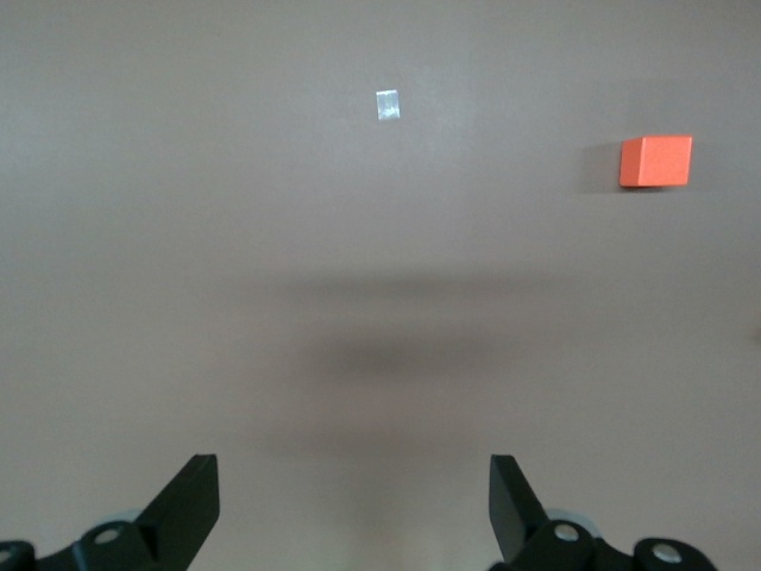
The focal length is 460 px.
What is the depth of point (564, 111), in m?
0.50
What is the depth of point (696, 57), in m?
0.48
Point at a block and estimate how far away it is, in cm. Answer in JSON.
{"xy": [654, 159], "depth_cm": 46.5}
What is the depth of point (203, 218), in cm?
55.3
